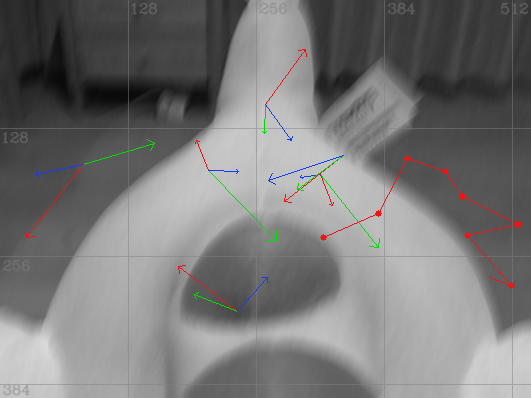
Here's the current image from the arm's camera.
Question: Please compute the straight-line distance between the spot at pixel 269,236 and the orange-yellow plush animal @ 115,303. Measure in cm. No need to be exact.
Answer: 6

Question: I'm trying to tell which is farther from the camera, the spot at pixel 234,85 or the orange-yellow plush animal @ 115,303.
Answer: spot at pixel 234,85

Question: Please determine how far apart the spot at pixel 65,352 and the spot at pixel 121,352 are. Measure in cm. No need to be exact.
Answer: 2

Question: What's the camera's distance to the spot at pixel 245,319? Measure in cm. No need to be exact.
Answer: 7

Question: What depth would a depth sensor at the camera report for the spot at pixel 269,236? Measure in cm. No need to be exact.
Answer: 7

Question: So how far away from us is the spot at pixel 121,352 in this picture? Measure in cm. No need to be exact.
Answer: 11

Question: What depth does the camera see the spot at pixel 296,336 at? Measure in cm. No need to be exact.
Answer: 7

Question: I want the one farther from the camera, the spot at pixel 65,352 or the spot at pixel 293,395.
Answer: spot at pixel 65,352

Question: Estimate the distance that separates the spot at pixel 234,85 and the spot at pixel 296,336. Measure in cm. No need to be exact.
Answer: 12

